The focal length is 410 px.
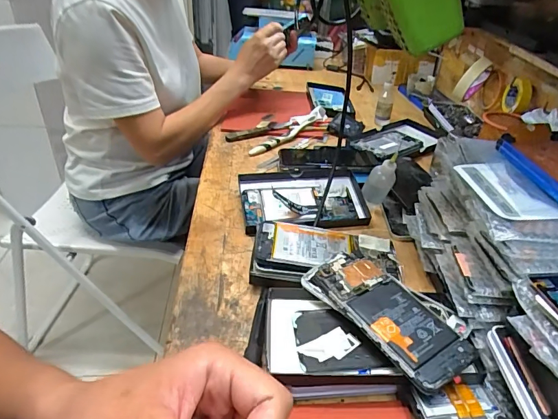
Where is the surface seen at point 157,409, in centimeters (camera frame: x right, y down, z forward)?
(-5.5, 9.0, 18.9)

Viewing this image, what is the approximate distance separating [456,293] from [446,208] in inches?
4.01

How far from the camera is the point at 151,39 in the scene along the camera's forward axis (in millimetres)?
725

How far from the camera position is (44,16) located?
1.202 m

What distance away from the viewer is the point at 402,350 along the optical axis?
34.4cm

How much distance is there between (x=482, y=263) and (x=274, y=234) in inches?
8.83

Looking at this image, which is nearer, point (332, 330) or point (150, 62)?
point (332, 330)

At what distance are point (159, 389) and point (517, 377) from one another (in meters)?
0.278

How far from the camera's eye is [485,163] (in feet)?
1.370

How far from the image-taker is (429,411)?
1.064ft

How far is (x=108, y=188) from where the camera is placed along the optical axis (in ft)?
2.752

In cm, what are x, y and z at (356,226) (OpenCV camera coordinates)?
(10.7, 2.3, 55.2)

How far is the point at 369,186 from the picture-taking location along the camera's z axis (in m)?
0.572

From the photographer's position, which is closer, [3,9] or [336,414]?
[336,414]

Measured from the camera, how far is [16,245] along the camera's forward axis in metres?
0.879

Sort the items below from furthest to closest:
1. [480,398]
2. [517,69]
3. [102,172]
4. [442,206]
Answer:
1. [102,172]
2. [517,69]
3. [442,206]
4. [480,398]

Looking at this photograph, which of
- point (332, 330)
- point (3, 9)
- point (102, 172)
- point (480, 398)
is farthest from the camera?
point (3, 9)

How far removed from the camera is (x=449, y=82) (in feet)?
3.331

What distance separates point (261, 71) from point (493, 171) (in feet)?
1.686

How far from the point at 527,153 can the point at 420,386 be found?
26.2cm

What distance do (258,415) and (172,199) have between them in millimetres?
734

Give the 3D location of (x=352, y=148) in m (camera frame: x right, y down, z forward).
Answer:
(0.132, -0.110, 0.721)

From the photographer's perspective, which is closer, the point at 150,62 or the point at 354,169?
the point at 354,169
